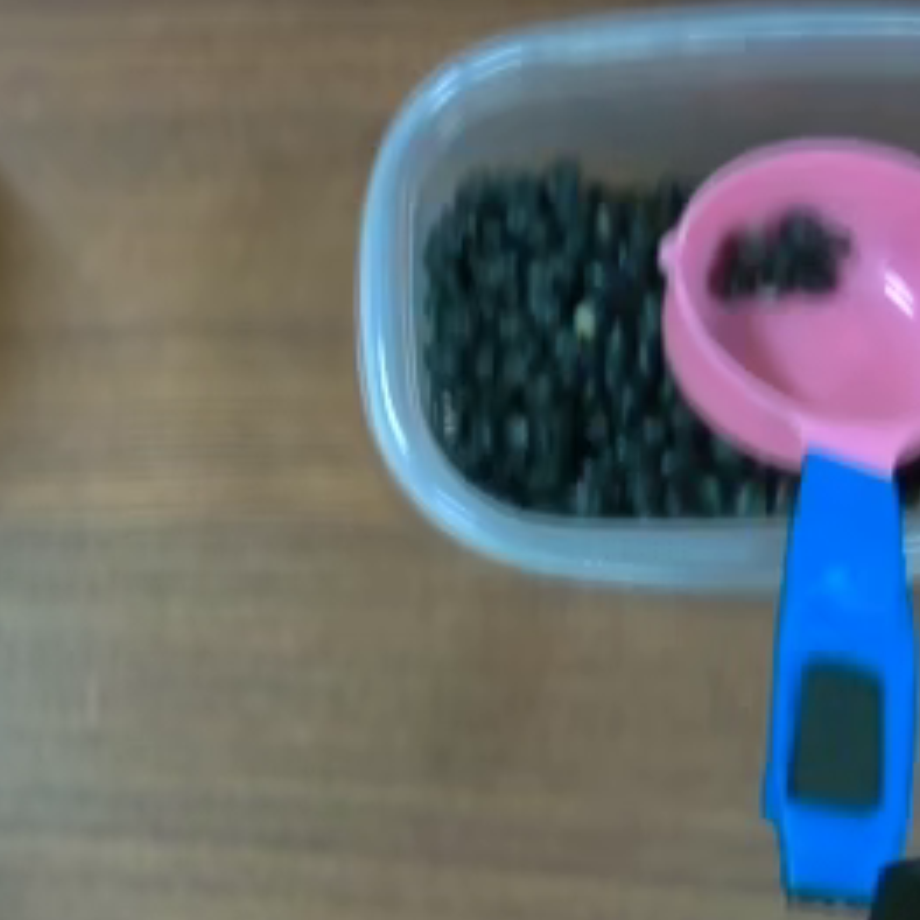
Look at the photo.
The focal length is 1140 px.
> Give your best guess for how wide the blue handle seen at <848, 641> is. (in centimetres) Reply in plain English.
The blue handle seen at <848, 641>: about 2.5 cm.
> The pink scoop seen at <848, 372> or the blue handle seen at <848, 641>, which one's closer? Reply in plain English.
Going with the blue handle.
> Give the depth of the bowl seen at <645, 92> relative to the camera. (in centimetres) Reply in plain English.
The bowl seen at <645, 92> sits about 25.2 cm away.
